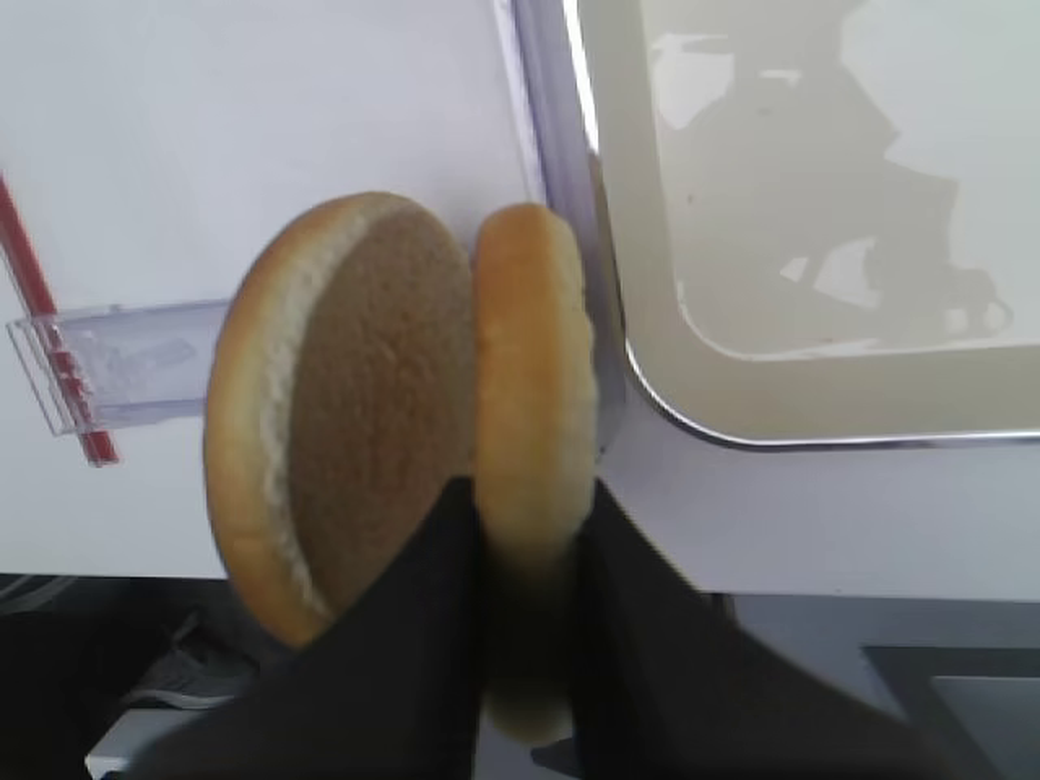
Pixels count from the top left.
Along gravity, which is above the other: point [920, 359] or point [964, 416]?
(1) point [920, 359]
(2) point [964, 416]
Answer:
(2) point [964, 416]
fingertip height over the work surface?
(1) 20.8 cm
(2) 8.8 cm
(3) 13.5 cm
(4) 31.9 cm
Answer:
(2) 8.8 cm
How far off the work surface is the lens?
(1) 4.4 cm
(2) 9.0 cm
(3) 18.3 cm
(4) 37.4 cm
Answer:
(3) 18.3 cm
